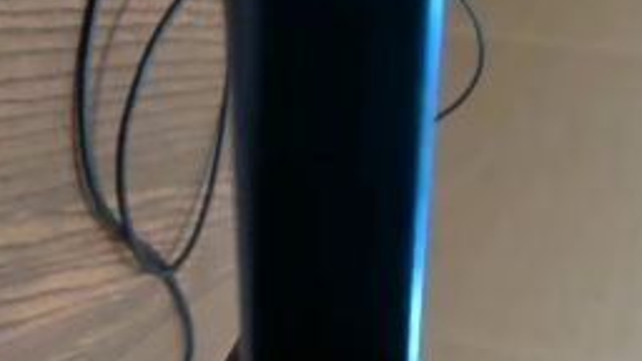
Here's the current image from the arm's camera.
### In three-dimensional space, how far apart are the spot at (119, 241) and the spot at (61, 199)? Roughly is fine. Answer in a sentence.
That's roughly 7 cm.

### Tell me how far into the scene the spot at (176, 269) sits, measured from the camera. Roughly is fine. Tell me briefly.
About 49 cm.

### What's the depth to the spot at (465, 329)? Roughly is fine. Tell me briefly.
Maybe 106 cm.

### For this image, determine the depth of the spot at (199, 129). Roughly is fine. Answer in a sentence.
Its depth is about 50 cm.

